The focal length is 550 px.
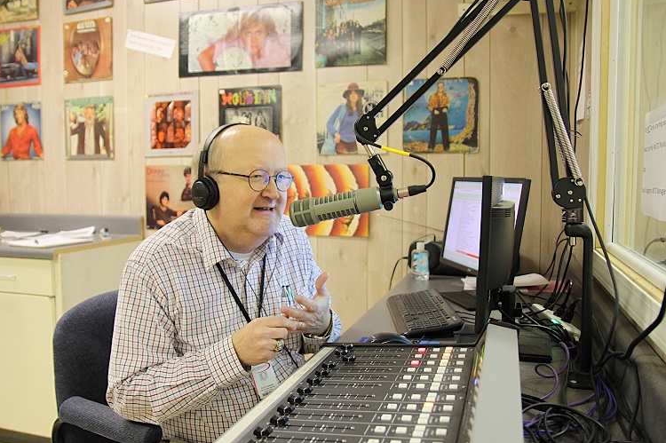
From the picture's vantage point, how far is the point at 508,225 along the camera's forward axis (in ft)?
3.90

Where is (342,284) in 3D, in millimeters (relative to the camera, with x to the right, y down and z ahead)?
(43, 294, 2571)

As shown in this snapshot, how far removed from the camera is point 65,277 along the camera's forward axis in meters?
2.40

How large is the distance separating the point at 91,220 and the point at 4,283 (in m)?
0.59

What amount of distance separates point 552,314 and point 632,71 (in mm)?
633

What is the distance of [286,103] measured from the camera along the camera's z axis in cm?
258

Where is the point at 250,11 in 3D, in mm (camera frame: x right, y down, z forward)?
(-393, -1002, 2601)

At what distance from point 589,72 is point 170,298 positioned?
1.40 m

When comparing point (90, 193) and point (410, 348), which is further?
point (90, 193)

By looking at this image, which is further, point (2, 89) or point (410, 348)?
point (2, 89)

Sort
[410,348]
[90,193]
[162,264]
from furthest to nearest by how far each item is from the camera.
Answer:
[90,193]
[162,264]
[410,348]

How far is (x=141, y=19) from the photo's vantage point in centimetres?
279

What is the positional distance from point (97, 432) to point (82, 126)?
7.21ft

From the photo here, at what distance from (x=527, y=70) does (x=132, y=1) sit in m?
1.98

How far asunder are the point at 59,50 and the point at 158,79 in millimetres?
656

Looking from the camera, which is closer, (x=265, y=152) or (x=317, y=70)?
(x=265, y=152)

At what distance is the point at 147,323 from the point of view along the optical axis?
45.3 inches

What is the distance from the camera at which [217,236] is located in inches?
50.8

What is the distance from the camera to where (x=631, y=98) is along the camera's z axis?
137 cm

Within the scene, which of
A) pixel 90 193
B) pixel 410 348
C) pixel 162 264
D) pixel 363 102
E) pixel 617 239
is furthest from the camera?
pixel 90 193

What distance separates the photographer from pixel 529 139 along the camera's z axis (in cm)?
228

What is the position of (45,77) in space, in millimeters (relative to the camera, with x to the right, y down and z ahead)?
(-1596, -799, 3001)

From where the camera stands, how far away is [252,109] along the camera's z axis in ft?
8.65
